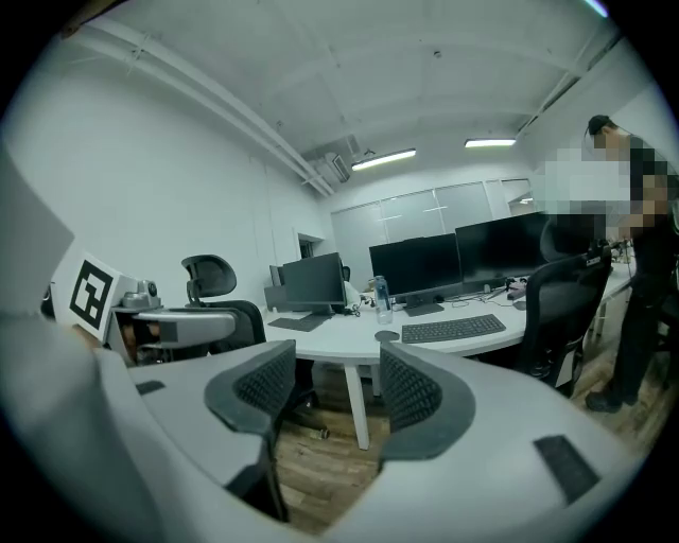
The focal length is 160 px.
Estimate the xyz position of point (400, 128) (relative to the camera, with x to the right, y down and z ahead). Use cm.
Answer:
(124.5, -278.9, 255.4)

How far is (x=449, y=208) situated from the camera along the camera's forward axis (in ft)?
9.180

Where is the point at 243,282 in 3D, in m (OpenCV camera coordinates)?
(-1.024, 0.181, 1.561)

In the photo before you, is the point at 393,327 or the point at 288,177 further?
the point at 288,177

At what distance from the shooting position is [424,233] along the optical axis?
3.011m

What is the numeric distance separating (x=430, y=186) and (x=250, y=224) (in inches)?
133.64

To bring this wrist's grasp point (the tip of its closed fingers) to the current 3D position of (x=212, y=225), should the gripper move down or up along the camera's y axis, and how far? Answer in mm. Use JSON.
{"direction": "up", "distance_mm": 449}

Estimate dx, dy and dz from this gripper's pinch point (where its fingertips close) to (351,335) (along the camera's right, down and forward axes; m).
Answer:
(0.068, 0.293, 0.646)

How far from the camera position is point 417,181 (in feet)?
9.806

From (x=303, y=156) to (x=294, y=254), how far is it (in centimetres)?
217.3

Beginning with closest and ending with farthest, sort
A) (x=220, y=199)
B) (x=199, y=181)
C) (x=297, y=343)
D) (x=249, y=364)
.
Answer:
1. (x=249, y=364)
2. (x=297, y=343)
3. (x=199, y=181)
4. (x=220, y=199)

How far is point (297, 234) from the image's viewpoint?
2.687 metres

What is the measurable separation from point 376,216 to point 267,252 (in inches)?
93.57

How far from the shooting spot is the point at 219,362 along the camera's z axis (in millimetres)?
63

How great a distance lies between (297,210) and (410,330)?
275.7 centimetres

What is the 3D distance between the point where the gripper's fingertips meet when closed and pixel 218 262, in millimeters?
678

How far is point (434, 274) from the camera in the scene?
0.867 metres

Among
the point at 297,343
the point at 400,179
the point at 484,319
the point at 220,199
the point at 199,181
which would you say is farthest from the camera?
the point at 400,179

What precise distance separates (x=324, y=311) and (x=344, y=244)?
261.1 centimetres

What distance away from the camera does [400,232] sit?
318.6cm

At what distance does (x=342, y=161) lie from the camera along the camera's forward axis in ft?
9.424

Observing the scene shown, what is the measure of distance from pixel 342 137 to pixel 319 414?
4058 mm

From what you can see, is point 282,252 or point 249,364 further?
point 282,252

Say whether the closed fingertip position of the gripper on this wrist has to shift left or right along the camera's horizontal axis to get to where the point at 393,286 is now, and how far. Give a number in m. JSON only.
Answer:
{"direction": "right", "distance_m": 0.323}

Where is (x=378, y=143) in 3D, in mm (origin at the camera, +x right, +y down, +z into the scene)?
(874, -2744, 3040)

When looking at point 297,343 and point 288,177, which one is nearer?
point 297,343

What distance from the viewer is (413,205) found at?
3062mm
